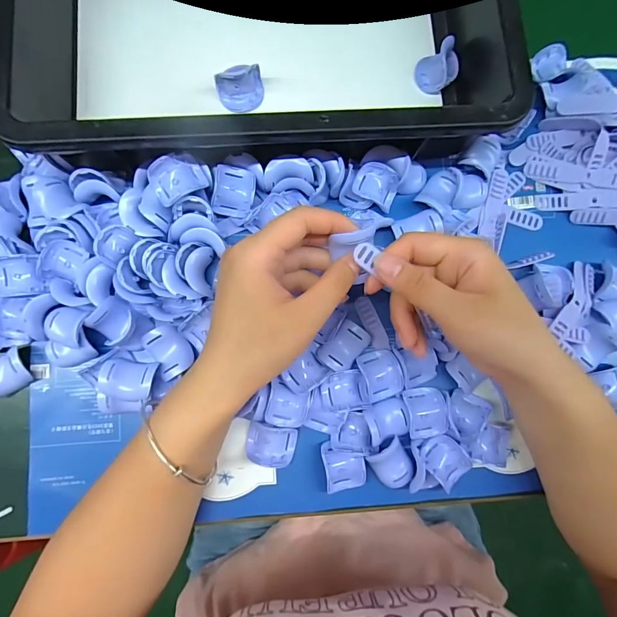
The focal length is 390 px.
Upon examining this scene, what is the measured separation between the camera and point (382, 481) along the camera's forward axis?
298mm

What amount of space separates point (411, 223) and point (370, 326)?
0.294ft

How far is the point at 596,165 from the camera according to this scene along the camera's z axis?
31.7 cm

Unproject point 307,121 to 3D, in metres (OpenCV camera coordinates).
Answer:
(-0.001, -0.123, 0.253)

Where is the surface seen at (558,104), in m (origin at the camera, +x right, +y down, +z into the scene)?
(0.209, -0.170, 0.322)

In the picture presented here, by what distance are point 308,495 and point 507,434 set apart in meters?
0.164

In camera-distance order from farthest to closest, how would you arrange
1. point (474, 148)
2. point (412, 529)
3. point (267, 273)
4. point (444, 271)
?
point (412, 529), point (474, 148), point (444, 271), point (267, 273)

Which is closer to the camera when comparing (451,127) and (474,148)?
(451,127)

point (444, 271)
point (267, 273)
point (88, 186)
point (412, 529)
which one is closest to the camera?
point (267, 273)

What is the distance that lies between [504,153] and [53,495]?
0.456 meters

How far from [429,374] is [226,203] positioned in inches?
8.32

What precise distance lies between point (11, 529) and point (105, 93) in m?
0.349

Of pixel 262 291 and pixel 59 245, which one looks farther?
pixel 59 245

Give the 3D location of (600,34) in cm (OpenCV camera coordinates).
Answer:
(63.5, -59.5, 83.9)

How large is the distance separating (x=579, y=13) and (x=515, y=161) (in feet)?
2.876

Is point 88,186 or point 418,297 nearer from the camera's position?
point 418,297

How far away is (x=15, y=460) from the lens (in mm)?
297

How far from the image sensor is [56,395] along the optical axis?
301mm

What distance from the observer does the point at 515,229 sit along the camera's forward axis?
13.03 inches

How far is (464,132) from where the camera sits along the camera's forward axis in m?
0.267

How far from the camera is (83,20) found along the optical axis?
326 millimetres

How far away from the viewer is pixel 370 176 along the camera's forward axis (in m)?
0.314

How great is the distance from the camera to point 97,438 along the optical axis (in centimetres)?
29.9
